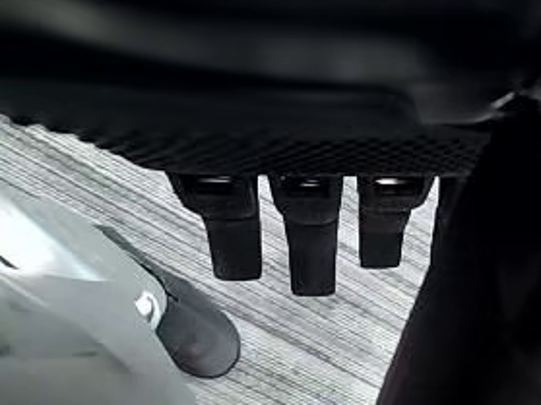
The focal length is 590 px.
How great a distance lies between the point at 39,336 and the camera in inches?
7.12

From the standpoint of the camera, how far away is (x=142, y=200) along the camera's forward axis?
1.986 feet

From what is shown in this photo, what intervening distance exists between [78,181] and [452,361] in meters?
0.571

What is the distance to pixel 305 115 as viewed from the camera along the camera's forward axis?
0.226ft

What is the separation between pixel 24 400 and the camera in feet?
0.456

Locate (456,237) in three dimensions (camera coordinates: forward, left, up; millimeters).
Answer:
(76, -25, -5)

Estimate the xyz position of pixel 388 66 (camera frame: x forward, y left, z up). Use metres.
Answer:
(0.060, -0.012, 0.014)

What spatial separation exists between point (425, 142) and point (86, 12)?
43 mm

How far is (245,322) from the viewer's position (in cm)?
60.4

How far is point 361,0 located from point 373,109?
1.4 centimetres

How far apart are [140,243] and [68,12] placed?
561 mm

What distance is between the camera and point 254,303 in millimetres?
605

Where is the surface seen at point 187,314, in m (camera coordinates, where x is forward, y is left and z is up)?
(0.590, 0.079, -0.110)

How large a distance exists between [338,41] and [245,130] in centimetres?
2.0

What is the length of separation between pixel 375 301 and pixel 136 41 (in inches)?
22.64

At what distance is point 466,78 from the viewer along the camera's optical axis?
0.202ft

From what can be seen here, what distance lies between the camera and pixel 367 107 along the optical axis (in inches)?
2.63

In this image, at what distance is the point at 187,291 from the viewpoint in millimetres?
604
